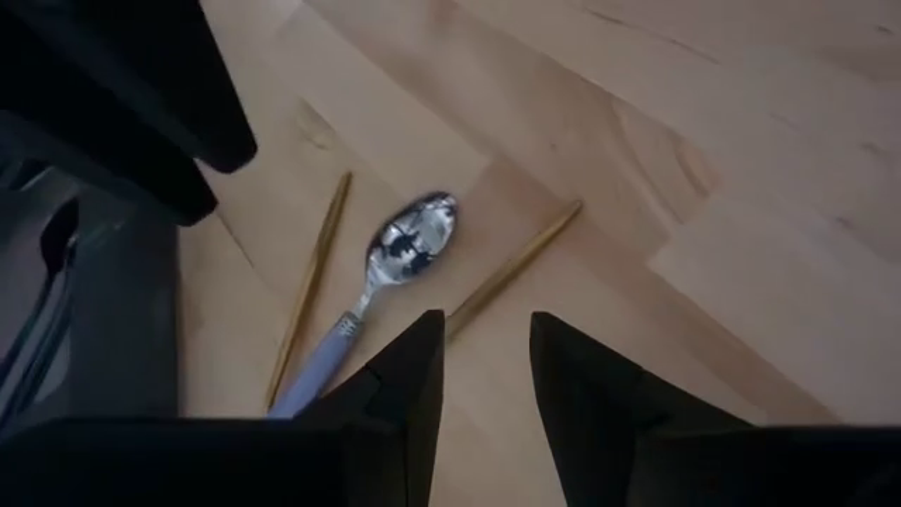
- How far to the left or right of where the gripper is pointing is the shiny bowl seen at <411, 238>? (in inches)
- left: 1.2 in
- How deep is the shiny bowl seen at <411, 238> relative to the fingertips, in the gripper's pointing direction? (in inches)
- 3.9 in
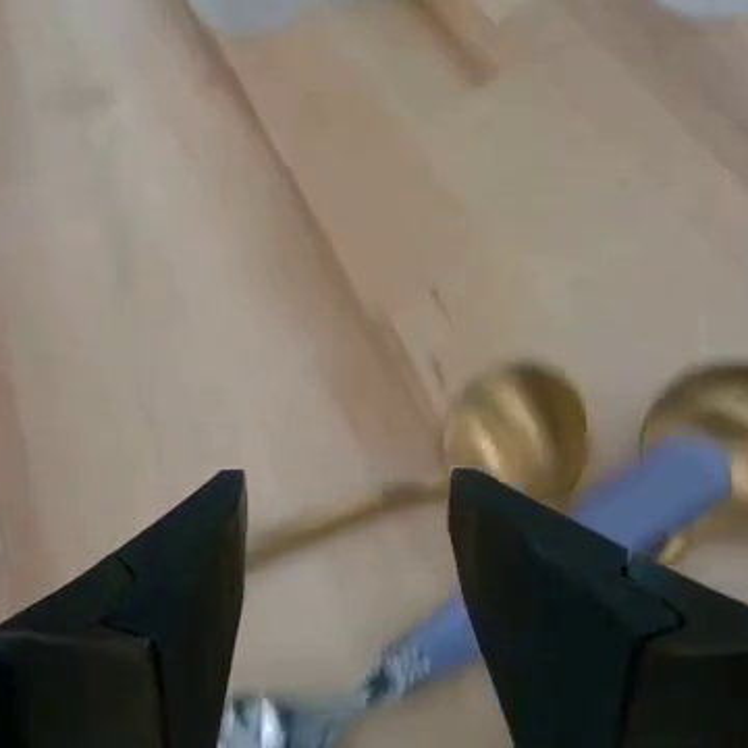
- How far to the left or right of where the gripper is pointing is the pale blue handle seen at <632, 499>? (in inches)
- right: 2.8 in
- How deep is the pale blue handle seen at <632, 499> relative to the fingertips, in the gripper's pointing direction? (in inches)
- 1.8 in
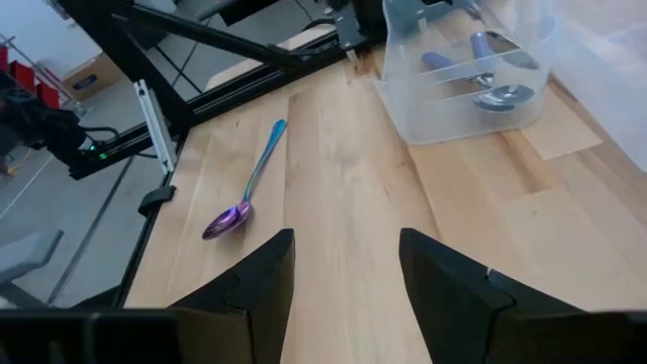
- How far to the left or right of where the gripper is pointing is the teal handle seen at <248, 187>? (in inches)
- left: 3.8 in
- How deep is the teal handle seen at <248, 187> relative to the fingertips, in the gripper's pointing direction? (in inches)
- 10.6 in
